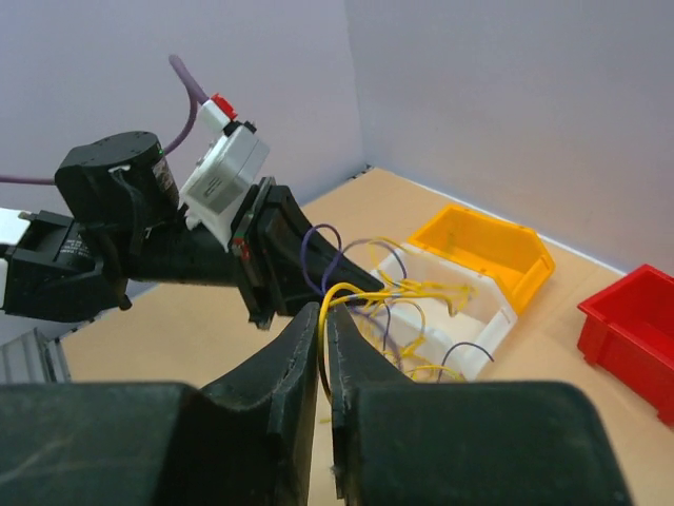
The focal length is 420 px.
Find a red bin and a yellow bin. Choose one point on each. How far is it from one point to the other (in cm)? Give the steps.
Red bin: at (635, 350), depth ≈ 43.3 cm
Yellow bin: at (507, 252), depth ≈ 62.5 cm
Difference across the image ≈ 12.0 cm
Depth difference = 62.5 - 43.3 = 19.2 cm
Distance = sqrt(difference across the image^2 + depth difference^2) = sqrt(12.0^2 + 19.2^2) = 22.6 cm
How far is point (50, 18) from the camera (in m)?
0.541
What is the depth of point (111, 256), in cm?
30.0
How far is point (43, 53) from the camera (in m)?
0.552
